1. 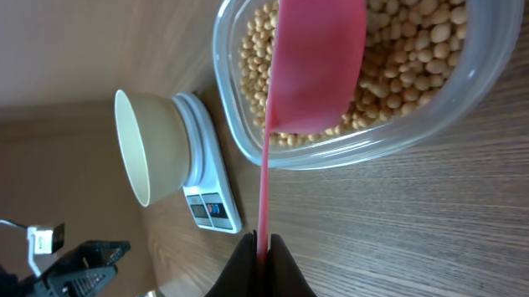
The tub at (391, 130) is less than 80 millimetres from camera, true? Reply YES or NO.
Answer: NO.
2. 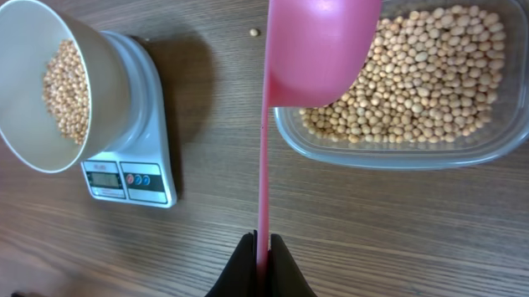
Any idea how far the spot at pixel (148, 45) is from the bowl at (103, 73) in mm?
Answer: The real-world distance between the spot at pixel (148, 45) and the bowl at (103, 73) is approximately 95 millimetres.
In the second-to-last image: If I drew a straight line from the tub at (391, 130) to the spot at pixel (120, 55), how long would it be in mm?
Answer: Going straight from the tub at (391, 130) to the spot at pixel (120, 55) covers 859 millimetres.
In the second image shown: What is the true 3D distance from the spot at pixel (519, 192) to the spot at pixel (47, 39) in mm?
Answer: The spot at pixel (47, 39) lies at a distance from the spot at pixel (519, 192) of about 488 millimetres.
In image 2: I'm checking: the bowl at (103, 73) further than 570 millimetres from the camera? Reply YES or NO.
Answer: NO.
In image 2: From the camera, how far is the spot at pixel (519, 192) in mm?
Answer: The spot at pixel (519, 192) appears at a camera distance of 219 millimetres.
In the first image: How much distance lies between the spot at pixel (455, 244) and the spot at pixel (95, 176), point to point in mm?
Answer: Measured point to point, the spot at pixel (455, 244) and the spot at pixel (95, 176) are 1158 millimetres apart.
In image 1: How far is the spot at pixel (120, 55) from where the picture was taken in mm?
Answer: The range from the camera to the spot at pixel (120, 55) is 779 millimetres.
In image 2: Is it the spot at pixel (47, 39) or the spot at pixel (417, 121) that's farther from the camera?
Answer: Of the spot at pixel (47, 39) and the spot at pixel (417, 121), the one sitting further away is the spot at pixel (47, 39).
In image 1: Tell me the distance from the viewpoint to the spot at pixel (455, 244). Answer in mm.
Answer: The spot at pixel (455, 244) appears at a camera distance of 161 millimetres.
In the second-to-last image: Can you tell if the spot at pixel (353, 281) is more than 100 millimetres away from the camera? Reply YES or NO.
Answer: YES.
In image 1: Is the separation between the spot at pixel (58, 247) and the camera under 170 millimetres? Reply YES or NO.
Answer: NO.
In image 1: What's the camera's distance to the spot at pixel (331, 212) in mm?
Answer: The camera is separated from the spot at pixel (331, 212) by 237 millimetres.
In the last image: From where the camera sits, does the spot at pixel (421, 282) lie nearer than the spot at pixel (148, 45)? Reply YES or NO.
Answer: YES.
